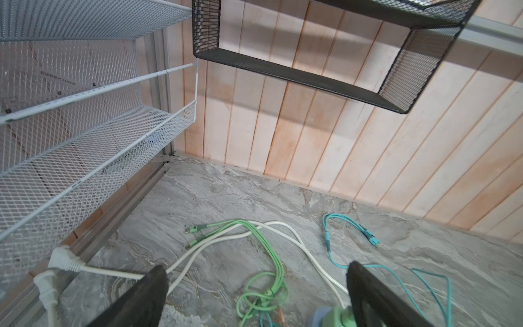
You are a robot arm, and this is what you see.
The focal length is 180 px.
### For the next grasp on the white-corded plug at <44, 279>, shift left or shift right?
I'm going with left.

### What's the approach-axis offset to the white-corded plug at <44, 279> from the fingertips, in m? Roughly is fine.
Around 0.09 meters forward.

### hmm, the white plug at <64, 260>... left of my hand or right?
Left, judging by the image.

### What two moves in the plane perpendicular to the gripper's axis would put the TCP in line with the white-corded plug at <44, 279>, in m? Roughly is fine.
It's 0.28 meters left and 0.14 meters down in the gripper's frame.

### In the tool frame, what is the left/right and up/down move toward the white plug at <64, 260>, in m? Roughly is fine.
In the end effector's frame, pointing the fingers straight at the white plug at <64, 260> calls for a shift of 0.27 meters left and 0.14 meters down.

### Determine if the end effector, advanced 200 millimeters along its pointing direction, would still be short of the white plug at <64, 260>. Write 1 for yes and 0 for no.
0

